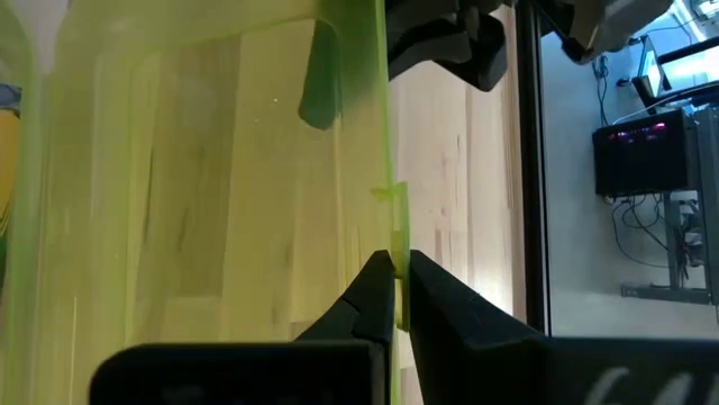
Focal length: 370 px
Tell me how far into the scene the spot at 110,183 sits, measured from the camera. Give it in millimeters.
189

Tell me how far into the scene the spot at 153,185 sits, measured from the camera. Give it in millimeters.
201

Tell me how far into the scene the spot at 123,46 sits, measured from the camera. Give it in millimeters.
198

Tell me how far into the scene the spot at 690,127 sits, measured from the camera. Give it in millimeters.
2464

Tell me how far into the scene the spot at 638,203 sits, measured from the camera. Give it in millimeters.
3018

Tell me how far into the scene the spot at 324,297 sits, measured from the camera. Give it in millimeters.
256

